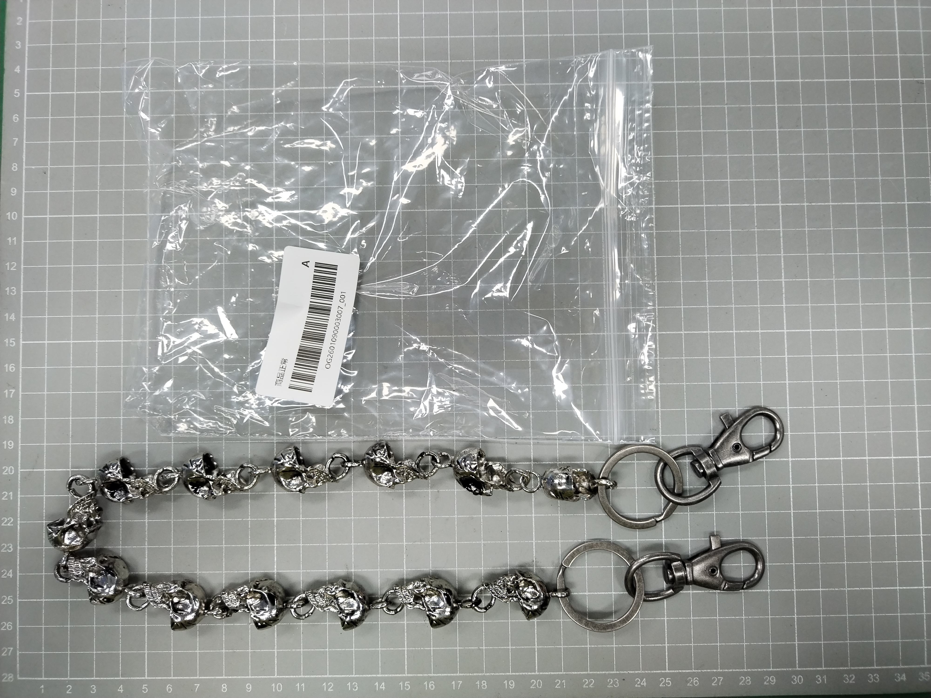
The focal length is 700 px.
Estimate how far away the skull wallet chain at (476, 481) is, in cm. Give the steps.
Endpoints: (69, 509), (777, 448)
Physical size ≈ 26.9 cm
Size in pixels = √((777 - 69)² + (509 - 448)²) = 711 px
Depth = focal length · physical size / size in pixels = 700 · 26.9 / 711 = 26.5 cm
